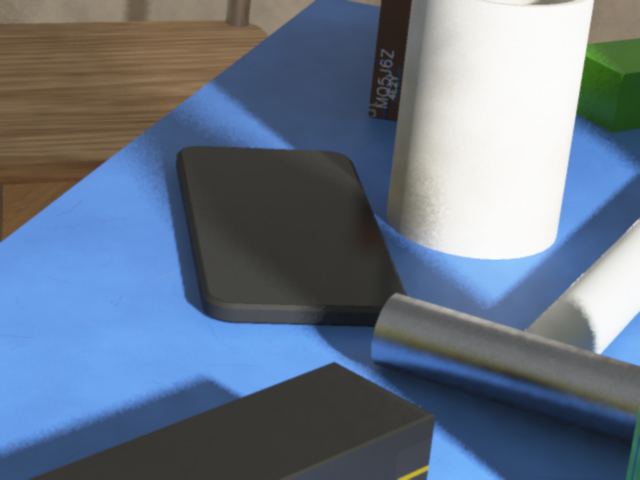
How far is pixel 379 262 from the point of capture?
761 mm

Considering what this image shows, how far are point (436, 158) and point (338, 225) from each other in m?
0.048

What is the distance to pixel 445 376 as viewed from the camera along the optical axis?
0.676m

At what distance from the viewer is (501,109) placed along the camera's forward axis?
0.769m

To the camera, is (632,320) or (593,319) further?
(632,320)

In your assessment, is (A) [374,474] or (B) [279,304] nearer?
(A) [374,474]

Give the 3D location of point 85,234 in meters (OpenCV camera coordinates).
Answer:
(-0.093, -0.002, 0.778)

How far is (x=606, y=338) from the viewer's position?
70.4 centimetres

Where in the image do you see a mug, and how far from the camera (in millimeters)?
(486, 124), 772 millimeters

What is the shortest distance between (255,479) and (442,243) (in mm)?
270

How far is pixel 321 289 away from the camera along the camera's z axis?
2.404 ft

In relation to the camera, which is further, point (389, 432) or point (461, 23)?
point (461, 23)

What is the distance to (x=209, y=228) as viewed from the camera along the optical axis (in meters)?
0.775

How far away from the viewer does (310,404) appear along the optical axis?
0.585 meters

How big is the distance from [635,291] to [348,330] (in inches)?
4.26

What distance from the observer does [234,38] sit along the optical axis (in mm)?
2327

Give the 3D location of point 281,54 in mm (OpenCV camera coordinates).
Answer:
(-20, -95, 1009)

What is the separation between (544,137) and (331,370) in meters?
0.211
